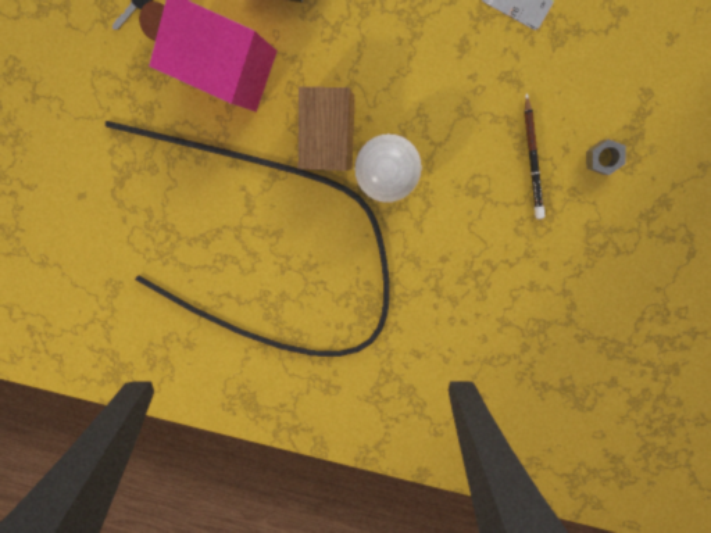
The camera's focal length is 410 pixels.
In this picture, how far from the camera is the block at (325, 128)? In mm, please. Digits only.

339

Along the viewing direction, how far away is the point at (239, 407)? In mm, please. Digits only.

464

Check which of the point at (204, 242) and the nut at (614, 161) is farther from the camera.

point at (204, 242)

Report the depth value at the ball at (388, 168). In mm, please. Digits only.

327

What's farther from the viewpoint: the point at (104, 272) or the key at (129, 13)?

point at (104, 272)

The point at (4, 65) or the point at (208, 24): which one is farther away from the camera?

point at (4, 65)

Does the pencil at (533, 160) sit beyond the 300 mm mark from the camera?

yes

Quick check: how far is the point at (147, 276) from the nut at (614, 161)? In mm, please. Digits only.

462

